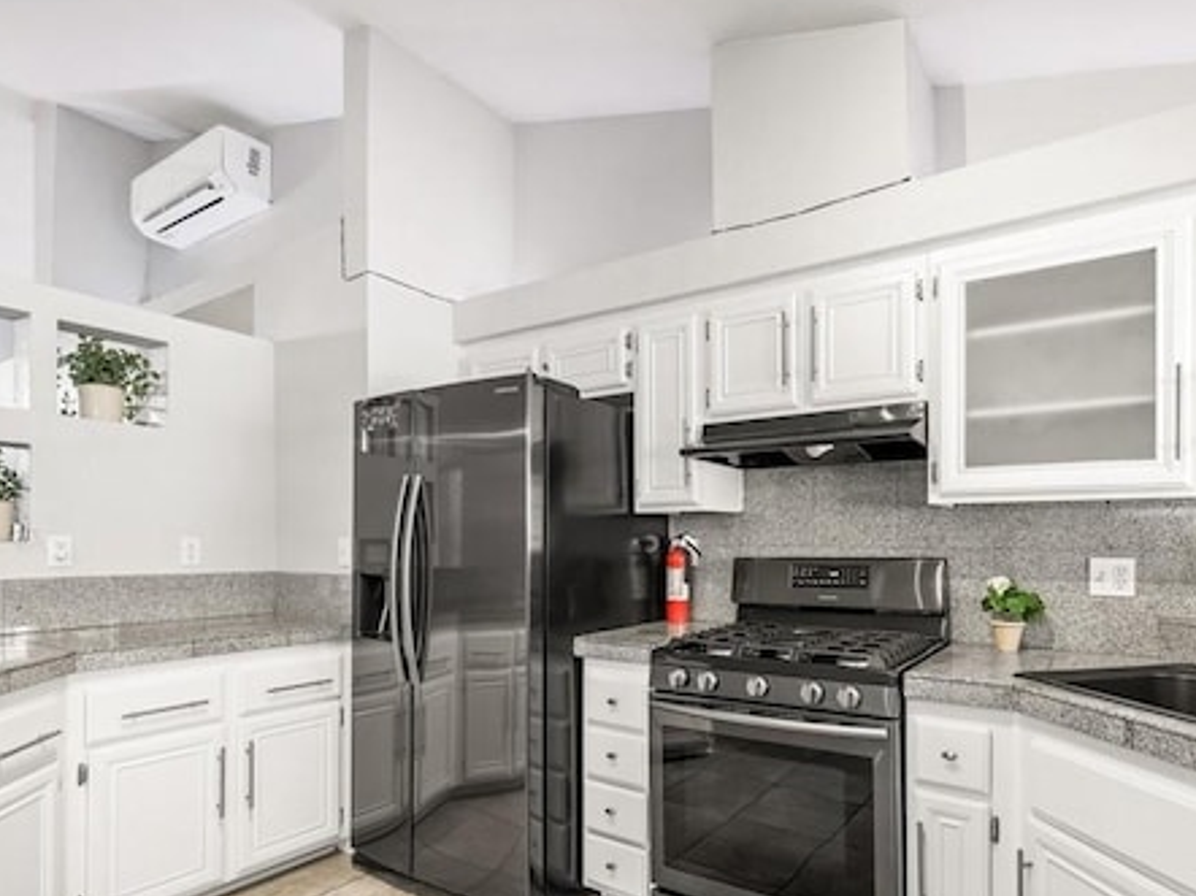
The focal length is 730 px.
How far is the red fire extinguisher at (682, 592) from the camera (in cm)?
289.8
